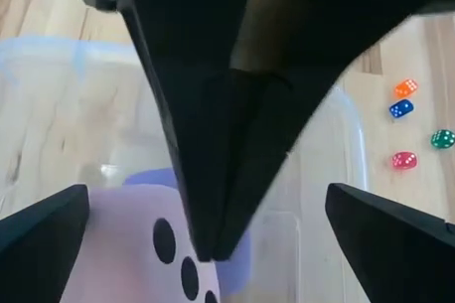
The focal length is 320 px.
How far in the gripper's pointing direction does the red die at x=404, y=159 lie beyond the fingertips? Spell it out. One hundred seventy-seven millimetres
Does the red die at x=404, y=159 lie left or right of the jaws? Right
